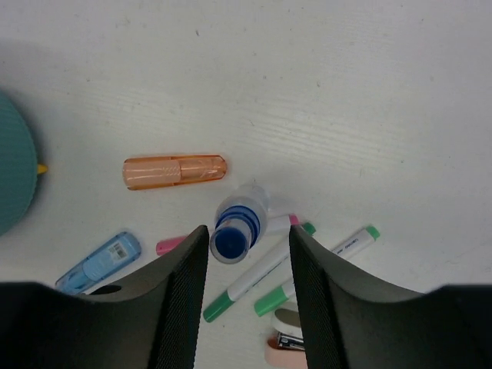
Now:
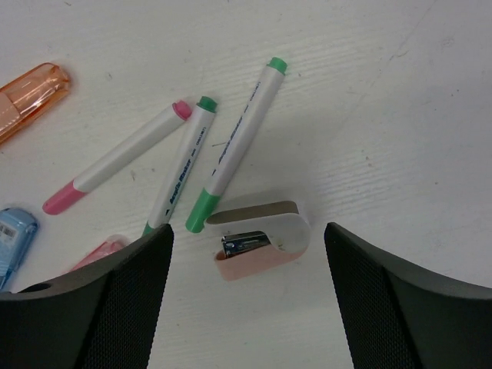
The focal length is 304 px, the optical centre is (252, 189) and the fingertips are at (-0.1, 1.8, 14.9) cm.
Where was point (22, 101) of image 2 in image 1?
[187, 170]
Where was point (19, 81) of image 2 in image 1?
[192, 158]
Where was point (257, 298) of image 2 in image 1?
out of view
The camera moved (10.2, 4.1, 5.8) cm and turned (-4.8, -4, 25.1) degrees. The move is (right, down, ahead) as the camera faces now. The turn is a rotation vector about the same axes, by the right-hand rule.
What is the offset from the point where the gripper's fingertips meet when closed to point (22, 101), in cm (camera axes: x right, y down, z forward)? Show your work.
Match in image 1: (187, 170)
Lens distortion: small
With the camera's turn undone = (187, 170) rotated by (4.8, 4, -25.1) degrees = (201, 170)
Shift in x = 201 − 22 = 179 px
Pixels from centre = 201 − 252 = -51 px
Depth = (focal length × move right − pixels from centre × move ahead) ÷ shift = (304 × 10.2 − (-51) × 5.8) ÷ 179 = (3100.8 − (-295.8)) ÷ 179 = 3396.6 ÷ 179 = 19.0 cm
Right of the camera ≈ -14.6 cm
Down from the camera ≈ -5.6 cm
Offset = (right, down, depth) − fingertips = (-14.6, -5.6, 19.0) − (-0.1, 1.8, 14.9) = (-14.5, -7.4, 4.1) cm
Would closing now pinch that exact spot? no
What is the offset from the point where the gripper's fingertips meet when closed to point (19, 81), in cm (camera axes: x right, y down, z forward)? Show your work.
Match in image 1: (192, 158)
Lens distortion: small
With the camera's turn undone = (192, 158) rotated by (4.8, 4, -25.1) degrees = (200, 157)
Shift in x = 200 − 19 = 181 px
Pixels from centre = 200 − 252 = -52 px
Depth = (focal length × move right − pixels from centre × move ahead) ÷ shift = (304 × 10.2 − (-52) × 5.8) ÷ 181 = (3100.8 − (-301.6)) ÷ 181 = 3402.4 ÷ 181 = 18.8 cm
Right of the camera ≈ -14.6 cm
Down from the camera ≈ -6.8 cm
Offset = (right, down, depth) − fingertips = (-14.6, -6.8, 18.8) − (-0.1, 1.8, 14.9) = (-14.5, -8.6, 3.9) cm
Would closing now pinch that exact spot? no
